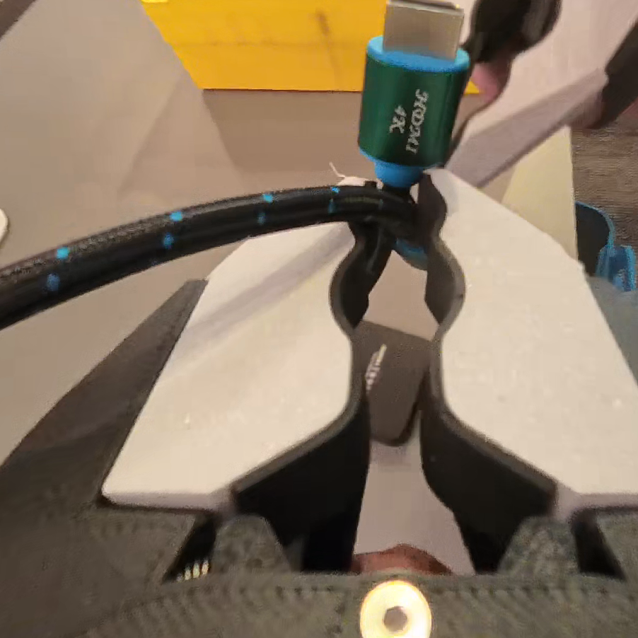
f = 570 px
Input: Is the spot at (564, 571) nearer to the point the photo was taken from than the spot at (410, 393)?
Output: yes
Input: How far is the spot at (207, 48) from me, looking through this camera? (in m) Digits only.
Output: 0.442
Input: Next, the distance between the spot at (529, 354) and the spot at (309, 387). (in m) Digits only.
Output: 0.031
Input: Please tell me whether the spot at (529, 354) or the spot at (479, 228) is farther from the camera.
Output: spot at (479, 228)
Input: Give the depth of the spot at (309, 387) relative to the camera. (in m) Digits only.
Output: 0.078
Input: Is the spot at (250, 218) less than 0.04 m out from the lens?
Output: no
